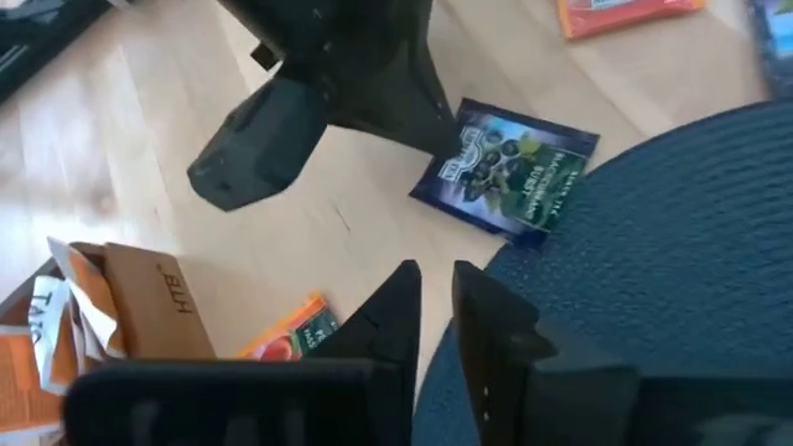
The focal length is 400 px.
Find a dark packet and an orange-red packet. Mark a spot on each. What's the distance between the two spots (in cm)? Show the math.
Dark packet: at (502, 186), depth ≈ 20.9 cm
Orange-red packet: at (590, 17), depth ≈ 21.4 cm
Difference across the image ≈ 10.4 cm
Depth difference = 21.4 − 20.9 = 0.5 cm
Straight-line distance = √(difference across the image² + depth difference²) = √(10.4² + 0.5²) = 10.4 cm
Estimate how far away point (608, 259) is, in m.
0.182
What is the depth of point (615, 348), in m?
0.172
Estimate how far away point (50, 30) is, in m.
0.390
